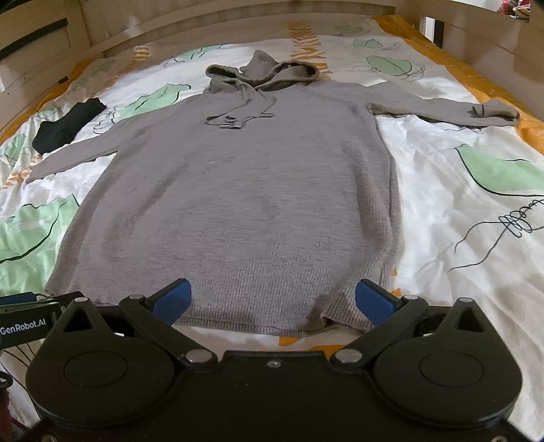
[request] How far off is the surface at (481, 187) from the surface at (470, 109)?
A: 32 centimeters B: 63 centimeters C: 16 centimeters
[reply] A
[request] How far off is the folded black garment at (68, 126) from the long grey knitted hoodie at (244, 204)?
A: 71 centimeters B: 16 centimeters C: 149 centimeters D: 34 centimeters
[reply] A
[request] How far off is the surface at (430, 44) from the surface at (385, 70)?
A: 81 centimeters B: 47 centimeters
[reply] B
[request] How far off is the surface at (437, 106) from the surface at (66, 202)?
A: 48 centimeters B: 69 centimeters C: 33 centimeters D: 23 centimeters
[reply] B
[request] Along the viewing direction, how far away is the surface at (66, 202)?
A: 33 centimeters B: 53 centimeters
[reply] A
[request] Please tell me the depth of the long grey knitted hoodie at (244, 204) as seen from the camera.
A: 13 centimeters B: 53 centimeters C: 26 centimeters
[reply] C
